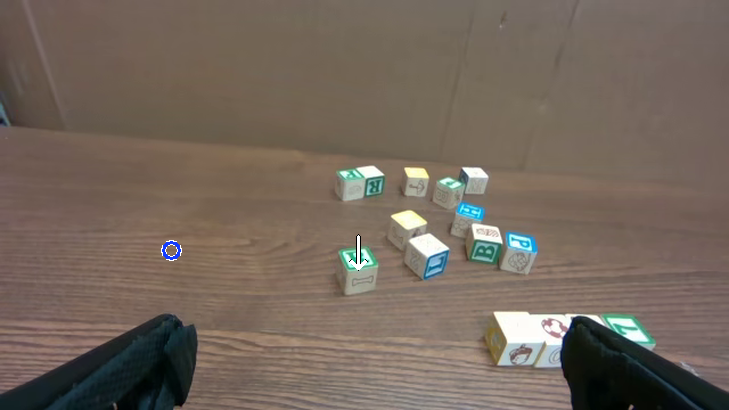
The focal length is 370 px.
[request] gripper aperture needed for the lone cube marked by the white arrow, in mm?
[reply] About 35 mm.
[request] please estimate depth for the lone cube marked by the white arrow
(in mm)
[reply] About 324 mm.
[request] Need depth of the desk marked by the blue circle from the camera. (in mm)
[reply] About 363 mm.
